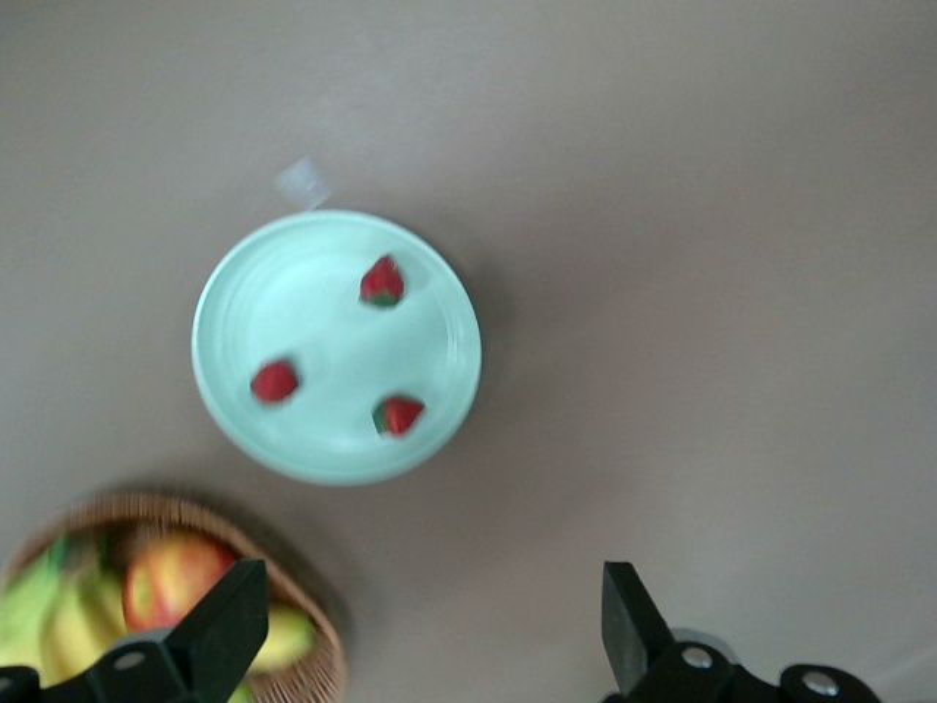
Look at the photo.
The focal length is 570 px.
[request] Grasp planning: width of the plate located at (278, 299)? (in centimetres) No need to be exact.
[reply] Looks like 20 centimetres.
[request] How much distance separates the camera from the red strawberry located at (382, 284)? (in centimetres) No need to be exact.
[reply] Maybe 38 centimetres.
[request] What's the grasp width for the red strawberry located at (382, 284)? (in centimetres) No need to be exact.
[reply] Around 3 centimetres, I'd say.
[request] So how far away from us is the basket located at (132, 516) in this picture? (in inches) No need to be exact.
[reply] Roughly 16 inches.
